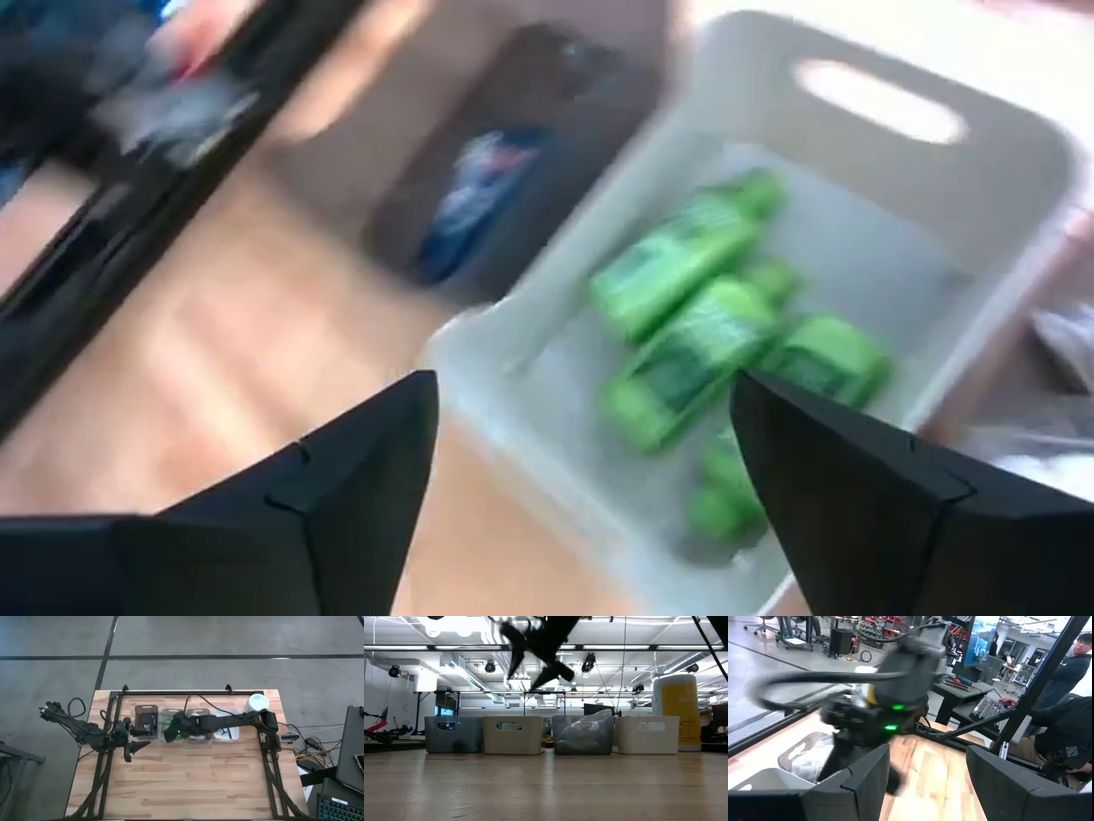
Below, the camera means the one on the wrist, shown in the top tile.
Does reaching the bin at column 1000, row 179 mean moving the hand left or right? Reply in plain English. Relative to the gripper, the bin at column 1000, row 179 is on the right.
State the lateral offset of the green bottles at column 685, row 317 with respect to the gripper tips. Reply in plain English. The side offset from the fingertips to the green bottles at column 685, row 317 works out to 4.9 centimeters right.
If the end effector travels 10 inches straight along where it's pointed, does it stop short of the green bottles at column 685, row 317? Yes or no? no
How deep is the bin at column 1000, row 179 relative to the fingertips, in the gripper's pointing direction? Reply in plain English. Measured along the approach axis, the fingertips are short of the bin at column 1000, row 179 by 9.2 centimeters.
